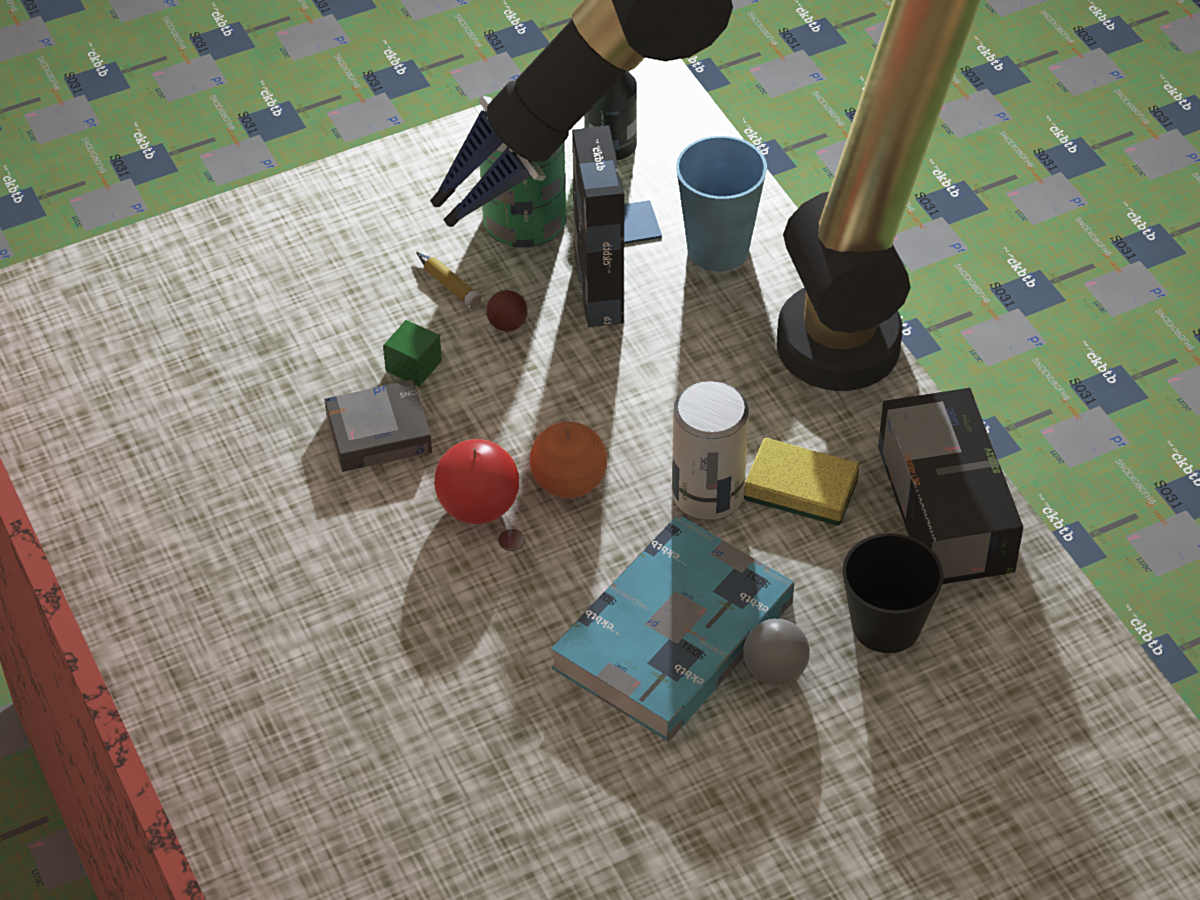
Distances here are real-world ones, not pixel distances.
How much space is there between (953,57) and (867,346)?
1.126 ft

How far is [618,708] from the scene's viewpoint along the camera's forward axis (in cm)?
224.4

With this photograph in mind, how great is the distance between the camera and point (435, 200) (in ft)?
7.308

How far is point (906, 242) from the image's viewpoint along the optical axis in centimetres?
356.8

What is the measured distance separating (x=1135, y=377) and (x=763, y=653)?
1.336m

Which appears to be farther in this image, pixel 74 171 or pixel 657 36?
pixel 74 171

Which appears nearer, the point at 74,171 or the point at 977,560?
the point at 977,560

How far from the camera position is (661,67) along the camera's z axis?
2.770 meters

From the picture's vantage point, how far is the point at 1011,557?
231.6 centimetres

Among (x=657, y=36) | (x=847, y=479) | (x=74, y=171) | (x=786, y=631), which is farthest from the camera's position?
(x=74, y=171)

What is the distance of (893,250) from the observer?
7.853 ft

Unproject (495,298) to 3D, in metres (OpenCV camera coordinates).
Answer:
(-0.099, -0.144, 2.506)

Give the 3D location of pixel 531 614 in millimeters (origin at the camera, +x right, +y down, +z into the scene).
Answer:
(-60, 144, 2310)

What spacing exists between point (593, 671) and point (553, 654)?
0.061 meters

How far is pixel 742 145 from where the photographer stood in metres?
2.536

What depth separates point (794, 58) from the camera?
150.01 inches

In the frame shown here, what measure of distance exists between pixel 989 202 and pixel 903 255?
0.161 m
